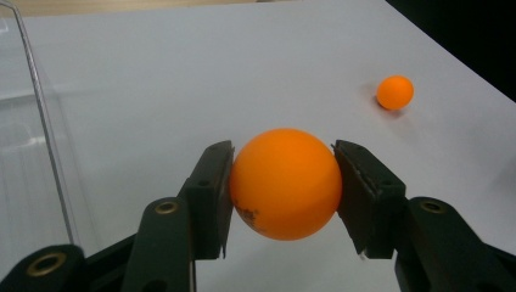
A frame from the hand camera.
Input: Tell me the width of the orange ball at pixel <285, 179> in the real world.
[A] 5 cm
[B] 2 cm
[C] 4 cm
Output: [C]
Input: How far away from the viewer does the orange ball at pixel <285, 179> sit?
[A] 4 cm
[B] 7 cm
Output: [B]
